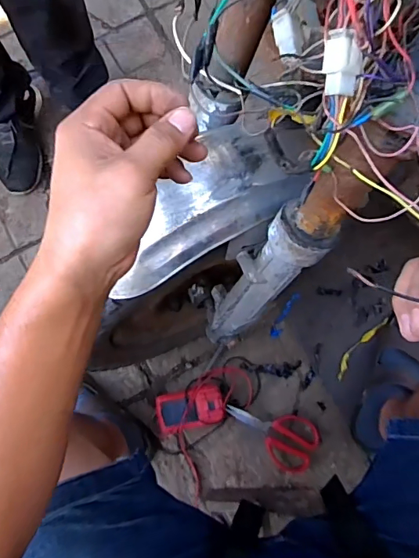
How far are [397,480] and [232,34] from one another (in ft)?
1.697

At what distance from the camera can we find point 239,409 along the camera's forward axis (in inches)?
37.11

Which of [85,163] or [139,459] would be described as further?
[139,459]

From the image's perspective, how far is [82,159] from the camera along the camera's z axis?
0.262 m

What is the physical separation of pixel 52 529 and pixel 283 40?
0.472 meters

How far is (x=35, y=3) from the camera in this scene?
0.712 metres

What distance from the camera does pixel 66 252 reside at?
0.265 metres

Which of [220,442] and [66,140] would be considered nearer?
[66,140]

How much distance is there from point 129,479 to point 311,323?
0.557m

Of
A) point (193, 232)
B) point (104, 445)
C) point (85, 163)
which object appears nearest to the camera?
point (85, 163)

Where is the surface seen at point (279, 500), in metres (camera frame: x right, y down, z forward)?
(0.132, 0.418, 0.894)

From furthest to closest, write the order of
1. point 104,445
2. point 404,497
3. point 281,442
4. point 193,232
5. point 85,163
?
1. point 281,442
2. point 104,445
3. point 404,497
4. point 193,232
5. point 85,163

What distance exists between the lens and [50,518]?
45.2cm

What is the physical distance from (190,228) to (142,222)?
0.185 metres

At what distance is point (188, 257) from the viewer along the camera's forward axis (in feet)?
1.549

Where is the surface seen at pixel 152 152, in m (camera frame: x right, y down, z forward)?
(-0.034, -0.075, 0.265)

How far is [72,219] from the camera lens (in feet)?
0.858

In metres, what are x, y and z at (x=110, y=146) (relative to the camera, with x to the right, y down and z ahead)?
(-0.061, -0.082, 0.276)

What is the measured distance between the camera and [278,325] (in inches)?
38.58

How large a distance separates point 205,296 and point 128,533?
1.118 ft

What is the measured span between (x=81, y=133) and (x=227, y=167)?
21.8 cm

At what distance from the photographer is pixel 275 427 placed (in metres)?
0.938

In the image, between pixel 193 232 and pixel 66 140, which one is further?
pixel 193 232
